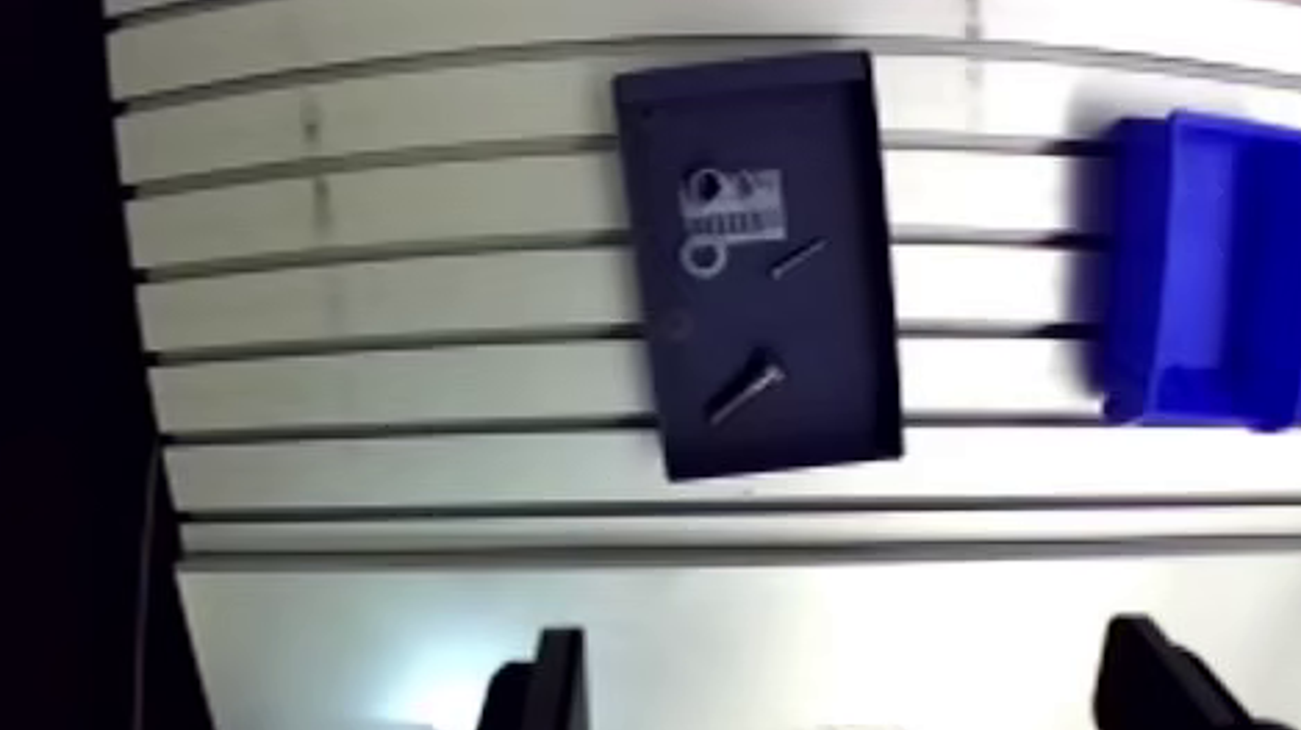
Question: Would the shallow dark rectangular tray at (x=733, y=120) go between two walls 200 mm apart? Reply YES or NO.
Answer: YES

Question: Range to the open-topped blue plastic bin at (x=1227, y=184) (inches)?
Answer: Approximately 19.8 in.

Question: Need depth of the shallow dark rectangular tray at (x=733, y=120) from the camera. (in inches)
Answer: Estimated at 19.9 in.

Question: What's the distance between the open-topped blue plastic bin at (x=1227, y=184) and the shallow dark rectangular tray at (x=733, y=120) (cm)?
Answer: Around 27.6 cm, point to point.

